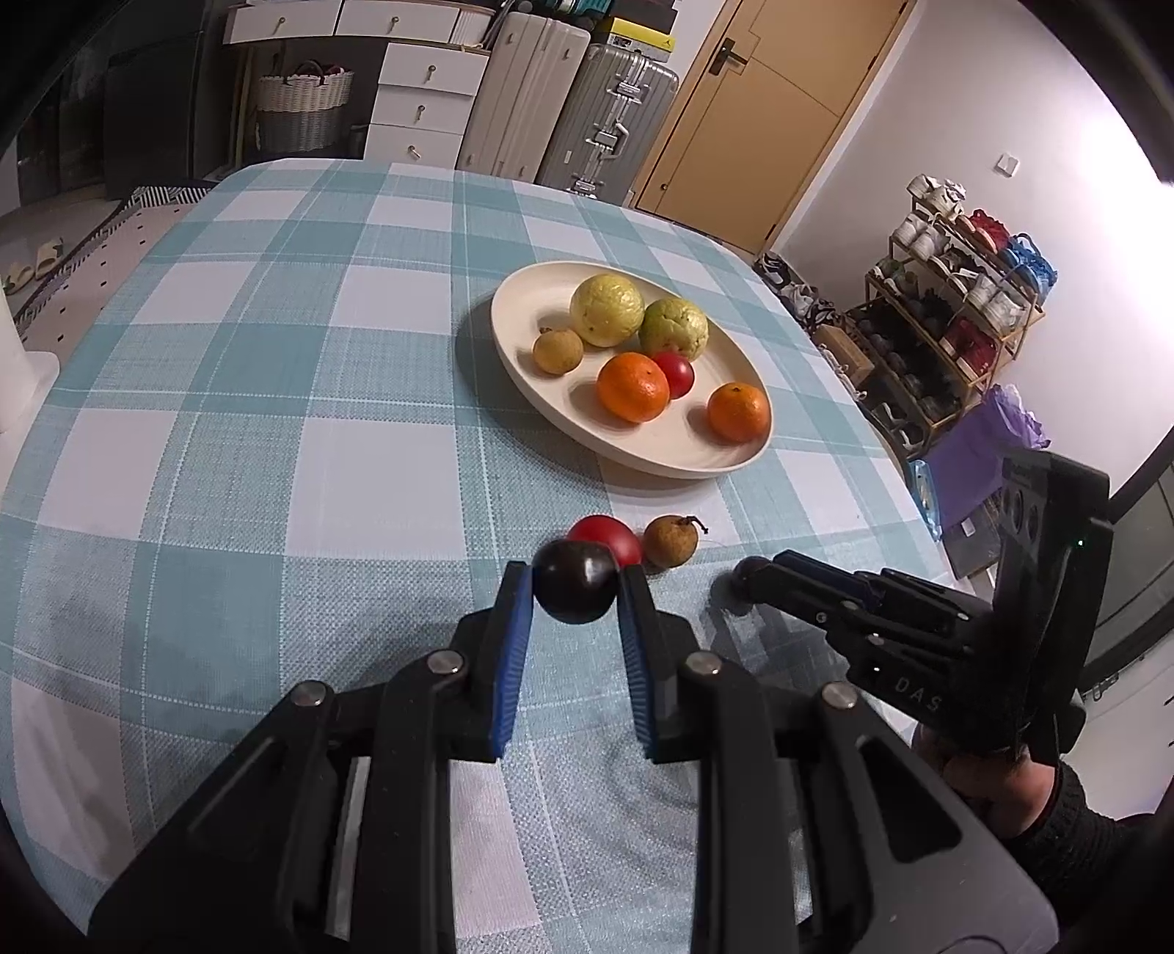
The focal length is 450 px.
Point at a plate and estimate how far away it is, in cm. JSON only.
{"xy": [646, 458], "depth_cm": 25.1}
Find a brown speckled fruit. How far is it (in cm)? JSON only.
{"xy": [670, 541], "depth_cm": 22.9}
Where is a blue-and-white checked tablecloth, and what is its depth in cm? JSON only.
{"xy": [293, 410], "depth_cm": 21.9}
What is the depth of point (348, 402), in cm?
23.7
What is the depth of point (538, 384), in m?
0.296
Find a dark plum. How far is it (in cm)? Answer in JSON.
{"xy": [574, 593], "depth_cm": 12.8}
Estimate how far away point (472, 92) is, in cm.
125.2
